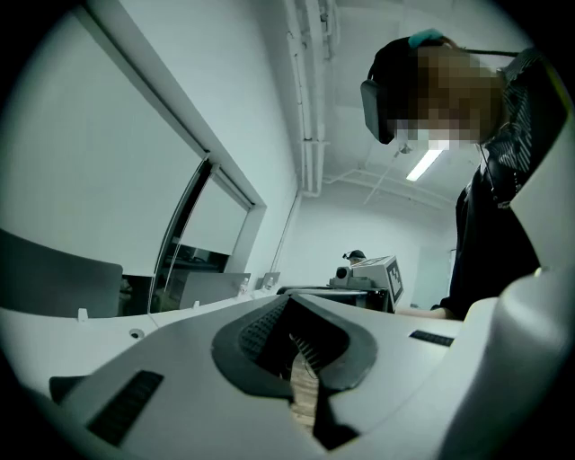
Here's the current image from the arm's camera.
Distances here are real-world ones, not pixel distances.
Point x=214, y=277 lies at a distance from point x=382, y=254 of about 2.06 m.
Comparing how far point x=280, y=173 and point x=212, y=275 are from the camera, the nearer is point x=212, y=275.
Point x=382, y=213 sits 1.89 m from the camera.
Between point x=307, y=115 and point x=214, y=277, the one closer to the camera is point x=214, y=277.
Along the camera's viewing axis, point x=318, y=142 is 1.34 m out.
